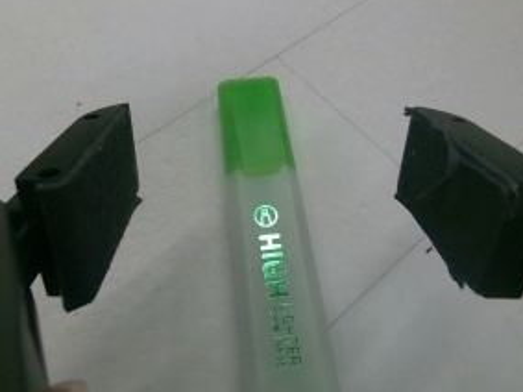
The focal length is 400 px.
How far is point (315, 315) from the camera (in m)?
0.115
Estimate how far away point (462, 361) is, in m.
0.118
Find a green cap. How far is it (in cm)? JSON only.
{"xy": [257, 145], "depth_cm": 14.0}
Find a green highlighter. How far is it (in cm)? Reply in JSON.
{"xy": [287, 344], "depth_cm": 11.0}
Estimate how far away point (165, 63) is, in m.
0.176
